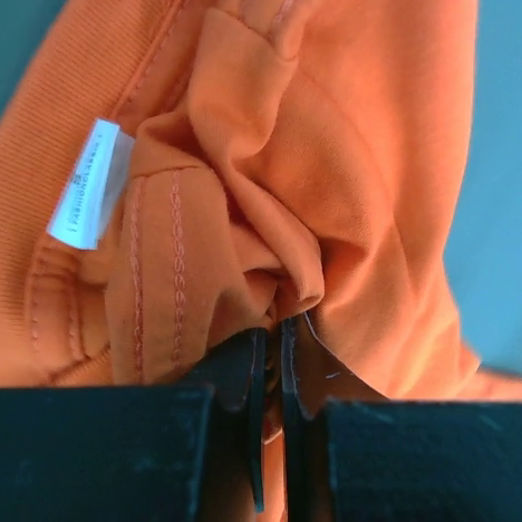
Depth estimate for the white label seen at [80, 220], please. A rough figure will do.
It's 10 centimetres away.
